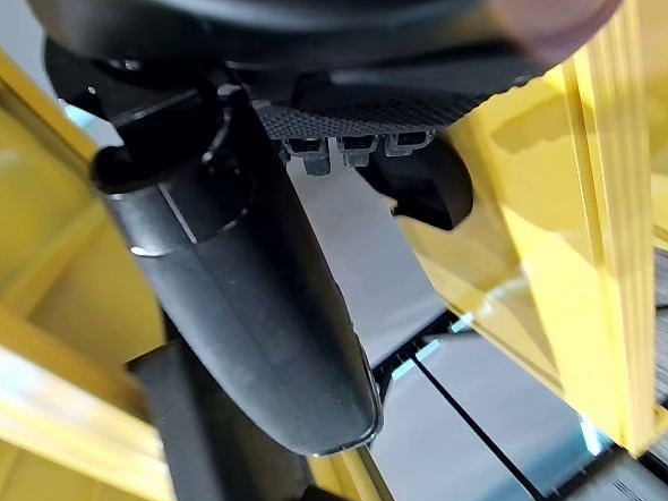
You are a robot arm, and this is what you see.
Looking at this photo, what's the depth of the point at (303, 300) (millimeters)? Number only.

66

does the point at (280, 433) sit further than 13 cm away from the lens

no

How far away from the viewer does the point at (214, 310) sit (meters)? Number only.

0.061

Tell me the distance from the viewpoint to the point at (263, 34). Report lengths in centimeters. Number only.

4.7

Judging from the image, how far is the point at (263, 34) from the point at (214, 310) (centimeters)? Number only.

4.4

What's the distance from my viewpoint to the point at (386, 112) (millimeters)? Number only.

72

